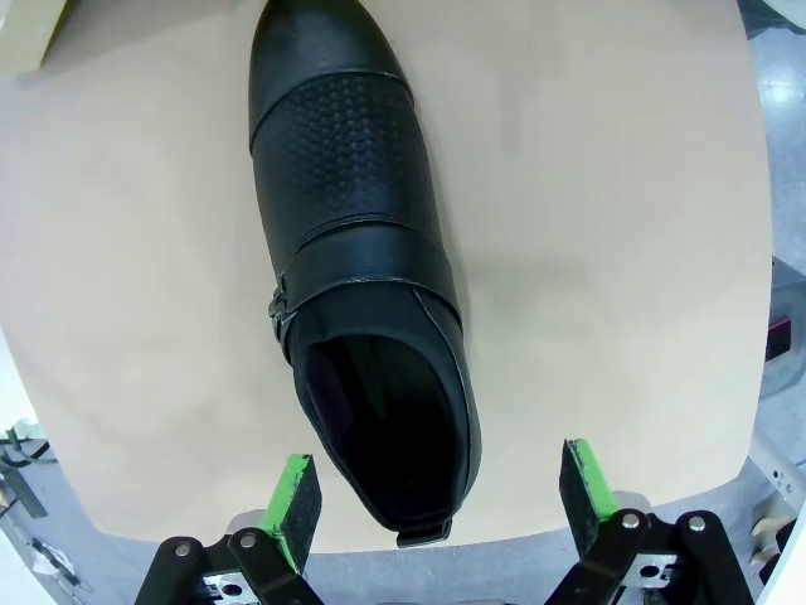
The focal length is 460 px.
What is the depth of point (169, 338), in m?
0.28
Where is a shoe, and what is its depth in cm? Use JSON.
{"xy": [365, 309], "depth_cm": 15.3}
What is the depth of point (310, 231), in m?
0.17
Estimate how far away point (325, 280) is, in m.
0.16
